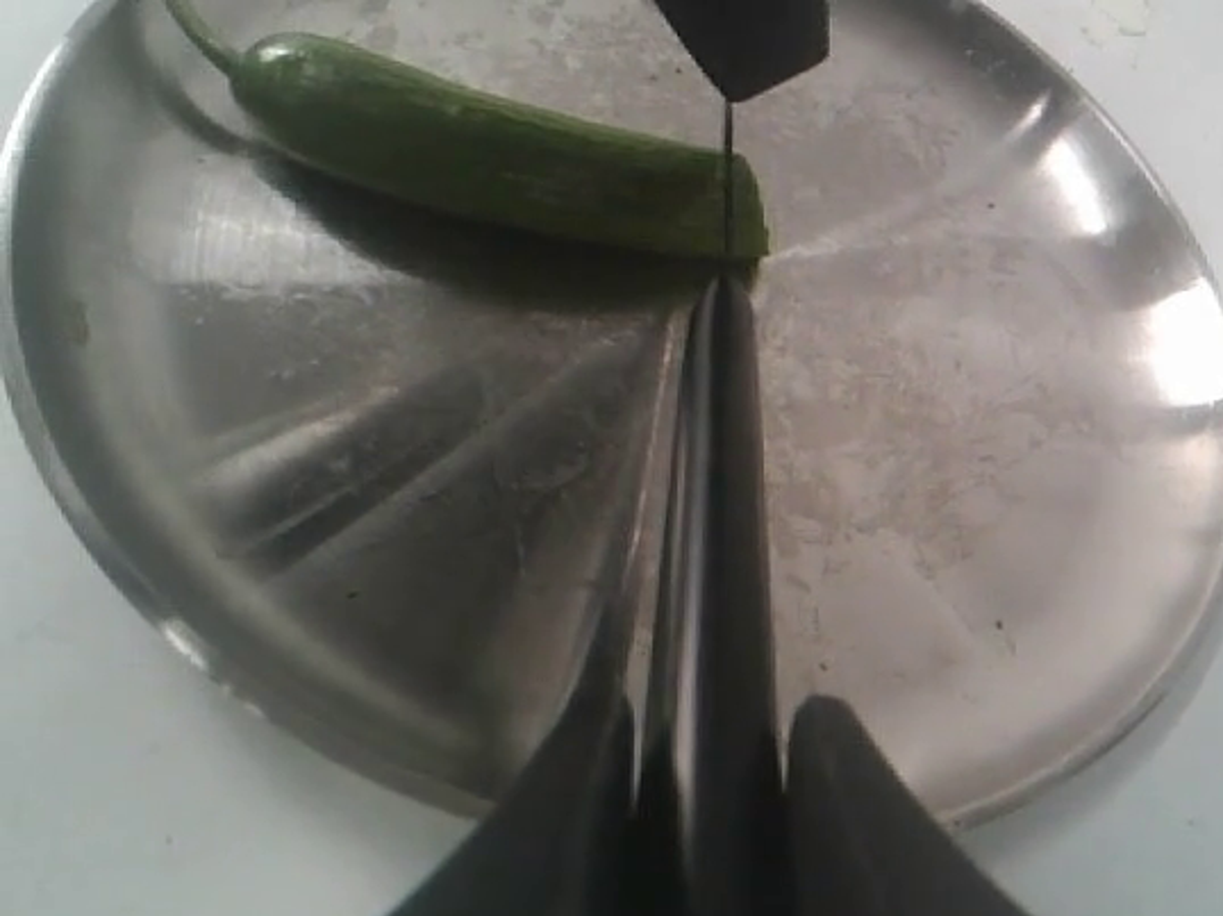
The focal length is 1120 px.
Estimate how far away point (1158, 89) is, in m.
0.342
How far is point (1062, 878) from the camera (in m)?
0.201
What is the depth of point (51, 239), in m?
0.207
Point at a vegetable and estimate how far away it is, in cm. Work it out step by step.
Location: (478, 148)
Opposite edges: (229, 80), (766, 235)
Apparent size = sqrt((766 - 229)^2 + (235 - 80)^2) = 559 px
Real size: about 11.3 cm
Depth = focal length * real size / apparent size = 1120 * 11.3 / 559 = 22.6 cm
